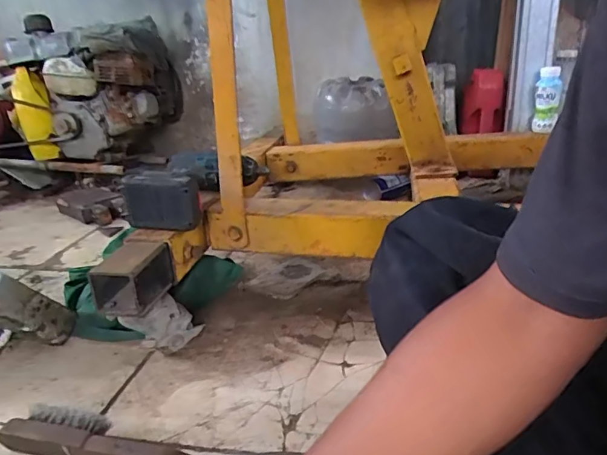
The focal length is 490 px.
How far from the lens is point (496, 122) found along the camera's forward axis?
1.306 meters

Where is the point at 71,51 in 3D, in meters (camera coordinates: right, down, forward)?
(-0.618, -0.470, 1.295)

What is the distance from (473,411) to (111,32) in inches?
50.07

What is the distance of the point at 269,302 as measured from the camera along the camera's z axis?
0.834 m

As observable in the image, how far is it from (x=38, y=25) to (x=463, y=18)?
1.201 m

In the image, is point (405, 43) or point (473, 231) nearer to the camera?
point (473, 231)

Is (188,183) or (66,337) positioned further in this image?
(66,337)

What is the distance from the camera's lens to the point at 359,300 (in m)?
0.834

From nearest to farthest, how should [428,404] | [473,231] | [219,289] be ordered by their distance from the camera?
[428,404]
[473,231]
[219,289]

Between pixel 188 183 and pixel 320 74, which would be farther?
pixel 320 74

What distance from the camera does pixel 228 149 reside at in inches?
28.86

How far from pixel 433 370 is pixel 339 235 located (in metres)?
0.418

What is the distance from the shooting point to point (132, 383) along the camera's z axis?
64.7cm

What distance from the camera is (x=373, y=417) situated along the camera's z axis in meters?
0.325

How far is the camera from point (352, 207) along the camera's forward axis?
0.749m

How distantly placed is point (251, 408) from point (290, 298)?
0.268 m

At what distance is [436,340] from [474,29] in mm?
1458

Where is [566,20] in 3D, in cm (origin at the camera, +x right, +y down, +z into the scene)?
(71.1, -55.7, 131.1)

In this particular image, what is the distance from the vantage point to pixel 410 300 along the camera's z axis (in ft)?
1.413

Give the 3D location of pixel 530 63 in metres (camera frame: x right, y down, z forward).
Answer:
(0.516, -0.373, 1.103)

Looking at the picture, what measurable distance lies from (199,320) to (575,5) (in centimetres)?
135.9

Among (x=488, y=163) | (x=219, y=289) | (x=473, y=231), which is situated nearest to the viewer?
(x=473, y=231)

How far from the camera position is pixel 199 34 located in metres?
1.475
